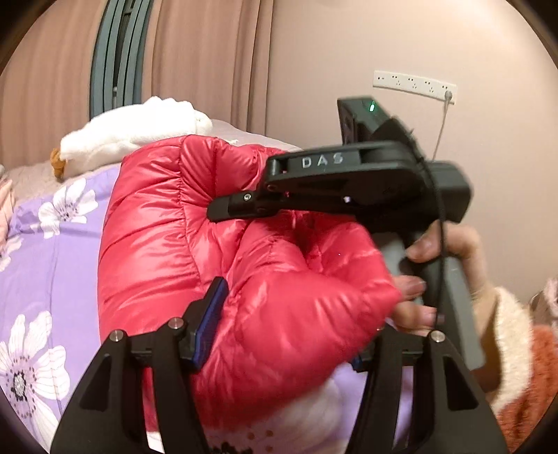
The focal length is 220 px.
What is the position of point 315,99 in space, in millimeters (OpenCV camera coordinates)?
(233, -828, 1174)

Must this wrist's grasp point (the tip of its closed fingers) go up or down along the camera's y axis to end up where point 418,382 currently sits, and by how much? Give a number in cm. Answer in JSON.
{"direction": "down", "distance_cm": 2.3}

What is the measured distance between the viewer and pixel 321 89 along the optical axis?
1105mm

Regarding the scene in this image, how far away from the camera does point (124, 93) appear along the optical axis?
82.5 centimetres

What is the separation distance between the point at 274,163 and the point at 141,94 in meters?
1.376

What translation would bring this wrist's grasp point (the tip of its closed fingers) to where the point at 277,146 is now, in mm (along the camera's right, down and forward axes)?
(-5, -360, 674)

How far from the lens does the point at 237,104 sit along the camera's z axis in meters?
1.379

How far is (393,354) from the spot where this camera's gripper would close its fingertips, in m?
0.083

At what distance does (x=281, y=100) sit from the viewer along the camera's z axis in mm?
1394

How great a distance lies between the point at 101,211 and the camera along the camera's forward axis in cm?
40.3

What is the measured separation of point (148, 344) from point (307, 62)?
1.544 metres

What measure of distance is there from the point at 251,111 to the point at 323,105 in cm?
58.5

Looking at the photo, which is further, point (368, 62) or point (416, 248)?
point (368, 62)

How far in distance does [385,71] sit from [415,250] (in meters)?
1.102

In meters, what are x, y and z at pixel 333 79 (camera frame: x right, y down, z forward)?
(0.322, -0.878, 1.011)

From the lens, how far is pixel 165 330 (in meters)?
0.069

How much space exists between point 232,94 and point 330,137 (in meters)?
0.759

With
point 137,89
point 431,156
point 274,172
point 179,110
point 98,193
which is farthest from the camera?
point 137,89

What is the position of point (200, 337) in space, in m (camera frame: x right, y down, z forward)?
(-0.030, 0.041, 0.070)

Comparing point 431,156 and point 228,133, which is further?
point 228,133

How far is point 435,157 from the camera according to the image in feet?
2.404

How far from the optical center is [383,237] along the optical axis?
13.3 centimetres

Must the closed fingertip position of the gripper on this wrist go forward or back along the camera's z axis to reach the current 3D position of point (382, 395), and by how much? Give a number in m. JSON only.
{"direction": "back", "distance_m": 0.087}

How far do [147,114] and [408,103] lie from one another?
106.3cm

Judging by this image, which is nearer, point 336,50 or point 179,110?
point 179,110

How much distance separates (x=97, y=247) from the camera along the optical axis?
0.947 feet

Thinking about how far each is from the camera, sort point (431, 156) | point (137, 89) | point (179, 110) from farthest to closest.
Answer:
point (137, 89) > point (431, 156) > point (179, 110)
